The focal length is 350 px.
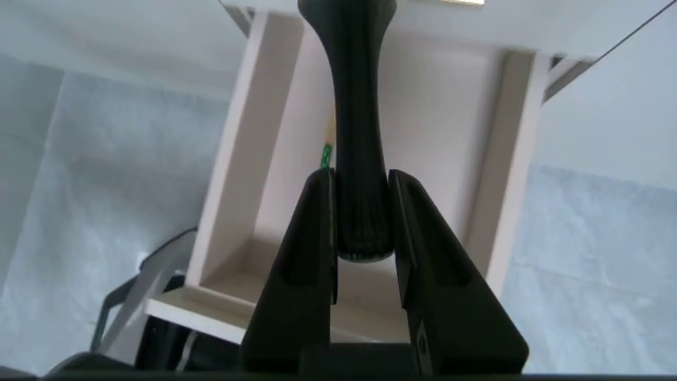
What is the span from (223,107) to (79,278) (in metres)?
0.731

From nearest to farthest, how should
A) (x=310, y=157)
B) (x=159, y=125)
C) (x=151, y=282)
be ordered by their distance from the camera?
(x=310, y=157), (x=151, y=282), (x=159, y=125)

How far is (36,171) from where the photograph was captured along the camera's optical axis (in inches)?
42.25

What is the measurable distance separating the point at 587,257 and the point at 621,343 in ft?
0.725

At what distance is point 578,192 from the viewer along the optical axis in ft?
2.814

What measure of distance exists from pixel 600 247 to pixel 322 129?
2.526 ft

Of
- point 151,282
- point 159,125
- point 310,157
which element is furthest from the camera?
point 159,125

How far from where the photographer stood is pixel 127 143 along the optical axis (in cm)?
107.0

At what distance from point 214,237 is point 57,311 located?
1072 mm

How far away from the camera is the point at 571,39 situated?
1.019 ft

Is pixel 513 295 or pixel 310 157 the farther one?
pixel 513 295

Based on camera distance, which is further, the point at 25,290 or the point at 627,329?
the point at 25,290

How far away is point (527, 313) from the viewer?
87.5cm

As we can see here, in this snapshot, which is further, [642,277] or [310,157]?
[642,277]

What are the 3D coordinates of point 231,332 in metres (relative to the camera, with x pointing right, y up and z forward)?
(-0.122, -0.165, 0.397)

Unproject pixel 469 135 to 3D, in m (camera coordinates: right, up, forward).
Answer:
(0.202, 0.082, 0.530)

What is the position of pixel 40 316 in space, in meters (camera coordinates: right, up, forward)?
(-0.977, -0.420, 1.132)

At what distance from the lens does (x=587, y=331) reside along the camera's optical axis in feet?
2.794

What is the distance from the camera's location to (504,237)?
38.1 centimetres

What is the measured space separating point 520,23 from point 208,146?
0.908 meters

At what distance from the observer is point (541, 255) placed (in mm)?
871

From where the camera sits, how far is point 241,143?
45.4 cm

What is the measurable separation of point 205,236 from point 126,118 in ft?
2.830
